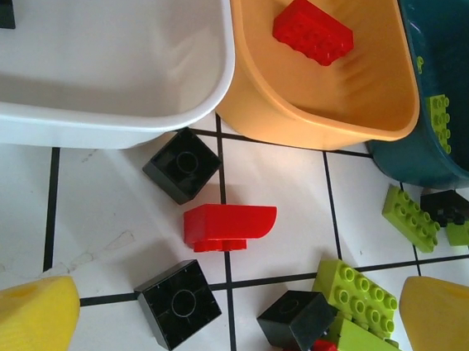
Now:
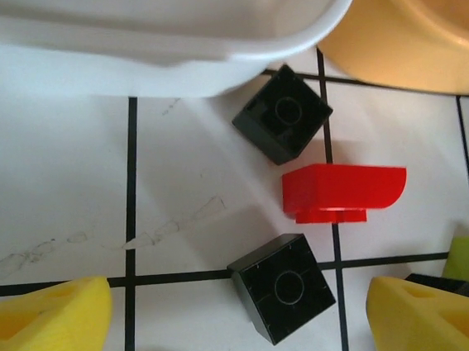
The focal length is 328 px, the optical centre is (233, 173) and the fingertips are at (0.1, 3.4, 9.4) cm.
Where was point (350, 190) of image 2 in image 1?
[232, 224]
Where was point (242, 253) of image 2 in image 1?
[147, 278]
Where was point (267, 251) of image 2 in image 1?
[167, 274]
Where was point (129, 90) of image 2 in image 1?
[53, 143]
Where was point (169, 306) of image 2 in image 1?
[81, 327]
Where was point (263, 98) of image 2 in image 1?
[167, 152]
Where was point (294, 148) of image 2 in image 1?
[191, 191]
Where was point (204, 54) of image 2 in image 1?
[116, 124]
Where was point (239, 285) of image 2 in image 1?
[143, 304]
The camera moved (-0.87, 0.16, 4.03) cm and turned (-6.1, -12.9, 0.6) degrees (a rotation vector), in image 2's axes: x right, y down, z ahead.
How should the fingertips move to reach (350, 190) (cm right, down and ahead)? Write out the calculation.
Same point in image 1: (232, 224)
Lens distortion: small
With the camera's turn undone = (232, 224) rotated by (6.1, 12.9, -0.6) degrees = (307, 189)
Parallax in x = 307 - 350 = -43 px
Pixels from centre = 307 - 233 = 74 px
Depth = (focal length * move right - pixels from centre * move ahead) / parallax = (328 * (-0.87) - 74 * 4.03) / (-43) = (-285.36 - 298.22) / (-43) = -583.58 / (-43) = 13.6 cm
Right of the camera = (x - centre x) * depth / focal length = (350 - 233) * 13.6 / 328 = 4.9 cm
Down from the camera = (y - centre y) * depth / focal length = (190 - 173) * 13.6 / 328 = 0.7 cm
From the fingertips = (right, down, depth) - fingertips = (4.9, 0.7, 13.6) - (0.1, 3.4, 9.4) = (4.8, -2.7, 4.2) cm
Is that point where the fingertips would close? no
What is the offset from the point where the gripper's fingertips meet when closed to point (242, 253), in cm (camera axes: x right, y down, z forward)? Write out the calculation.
Same point in image 1: (147, 278)
Lens distortion: small
With the camera's turn undone = (147, 278) rotated by (6.1, 12.9, -0.6) degrees = (225, 238)
Parallax in x = 225 - 242 = -17 px
Pixels from centre = 225 - 233 = -8 px
Depth = (focal length * move right - pixels from centre * move ahead) / parallax = (328 * (-0.87) - (-8) * 4.03) / (-17) = (-285.36 - (-32.24)) / (-17) = -253.12 / (-17) = 14.9 cm
Right of the camera = (x - centre x) * depth / focal length = (242 - 233) * 14.9 / 328 = 0.4 cm
Down from the camera = (y - centre y) * depth / focal length = (253 - 173) * 14.9 / 328 = 3.6 cm
From the fingertips = (right, down, depth) - fingertips = (0.4, 3.6, 14.9) - (0.1, 3.4, 9.4) = (0.3, 0.2, 5.5) cm
Is that point where the fingertips would close? no
